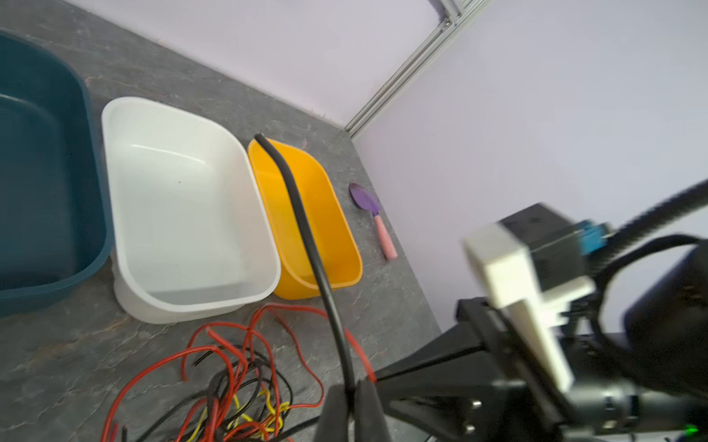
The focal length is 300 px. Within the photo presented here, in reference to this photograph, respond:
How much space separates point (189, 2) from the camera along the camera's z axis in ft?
1.714

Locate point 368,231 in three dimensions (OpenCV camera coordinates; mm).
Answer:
(34, 23, 702)

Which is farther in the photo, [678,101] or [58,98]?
[678,101]

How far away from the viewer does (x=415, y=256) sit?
0.790 m

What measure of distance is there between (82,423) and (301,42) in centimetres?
68.8

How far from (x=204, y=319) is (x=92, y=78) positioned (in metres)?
0.330

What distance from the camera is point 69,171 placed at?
0.301 metres

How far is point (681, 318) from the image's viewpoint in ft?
0.514

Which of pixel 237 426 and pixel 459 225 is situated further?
pixel 459 225

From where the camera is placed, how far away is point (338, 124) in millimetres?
944

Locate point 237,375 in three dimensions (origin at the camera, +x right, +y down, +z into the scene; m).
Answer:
(-0.123, 0.153, 0.313)

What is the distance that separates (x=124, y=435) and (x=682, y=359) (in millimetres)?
377

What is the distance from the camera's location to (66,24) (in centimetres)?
40.2

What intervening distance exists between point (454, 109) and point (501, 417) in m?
0.734

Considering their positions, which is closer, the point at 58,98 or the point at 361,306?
the point at 58,98

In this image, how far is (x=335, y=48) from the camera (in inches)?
28.58

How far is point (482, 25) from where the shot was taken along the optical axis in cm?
76.6
